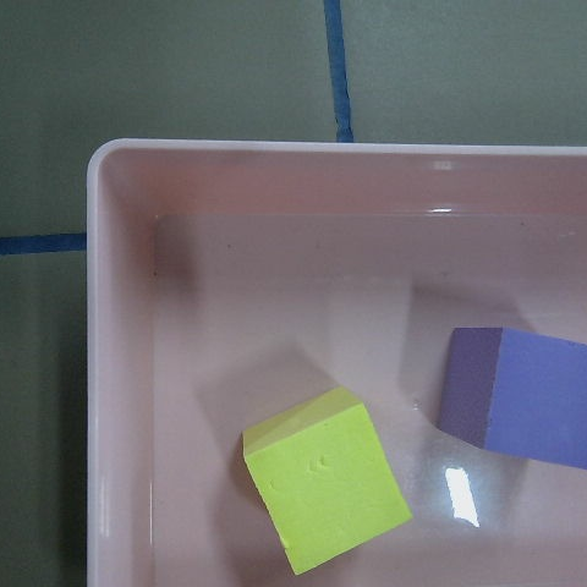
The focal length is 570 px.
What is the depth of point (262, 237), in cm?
33.6
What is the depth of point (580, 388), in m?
0.286
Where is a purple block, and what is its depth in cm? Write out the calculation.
Location: (525, 394)
Edge pixels: (515, 454), (537, 334)
Apparent size = √((537 - 515)² + (454 - 334)²) = 122 px
Real size ≈ 6.1 cm
Depth = focal length × real size / apparent size = 570 × 6.1 / 122 = 28.5 cm
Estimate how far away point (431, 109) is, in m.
0.352
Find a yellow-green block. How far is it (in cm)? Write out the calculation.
Location: (316, 461)
Edge pixels: (293, 408), (354, 545)
Apparent size = √((354 - 293)² + (545 - 408)²) = 150 px
Real size ≈ 7.7 cm
Depth = focal length × real size / apparent size = 570 × 7.7 / 150 = 29.3 cm
